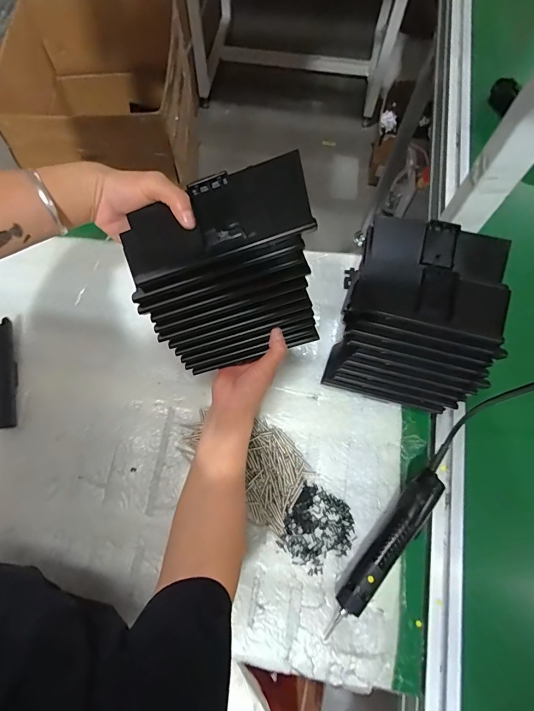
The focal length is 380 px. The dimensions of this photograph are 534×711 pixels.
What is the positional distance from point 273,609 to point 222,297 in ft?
1.258

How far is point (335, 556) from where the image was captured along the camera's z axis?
47.4cm

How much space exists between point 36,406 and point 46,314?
155mm

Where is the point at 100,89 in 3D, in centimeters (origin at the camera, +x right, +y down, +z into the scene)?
(-68.0, -106.6, 157.3)

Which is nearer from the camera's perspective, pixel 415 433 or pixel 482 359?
pixel 482 359

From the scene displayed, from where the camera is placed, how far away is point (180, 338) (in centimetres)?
42.7

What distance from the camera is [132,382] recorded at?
55.3 cm

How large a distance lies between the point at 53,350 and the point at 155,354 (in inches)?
6.30

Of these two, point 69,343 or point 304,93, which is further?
point 304,93

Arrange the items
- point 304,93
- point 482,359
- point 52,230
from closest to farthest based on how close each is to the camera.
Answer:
point 52,230
point 482,359
point 304,93

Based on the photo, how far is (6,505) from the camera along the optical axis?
1.603 ft

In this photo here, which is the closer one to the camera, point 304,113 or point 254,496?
point 254,496

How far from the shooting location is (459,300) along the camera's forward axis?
455 mm

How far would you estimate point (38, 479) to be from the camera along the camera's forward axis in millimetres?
501

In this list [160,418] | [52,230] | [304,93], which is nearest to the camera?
[52,230]

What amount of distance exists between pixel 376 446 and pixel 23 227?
482 mm

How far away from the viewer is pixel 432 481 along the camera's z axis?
0.481m

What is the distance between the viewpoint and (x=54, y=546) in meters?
0.469

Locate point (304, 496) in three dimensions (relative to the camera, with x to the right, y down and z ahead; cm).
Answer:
(4.9, 19.2, 50.2)

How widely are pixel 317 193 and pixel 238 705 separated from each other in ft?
5.324

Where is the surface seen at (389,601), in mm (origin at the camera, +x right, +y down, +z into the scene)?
(152, 308, 459)

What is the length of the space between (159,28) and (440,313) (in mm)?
1607

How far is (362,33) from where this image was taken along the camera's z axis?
207.5 cm
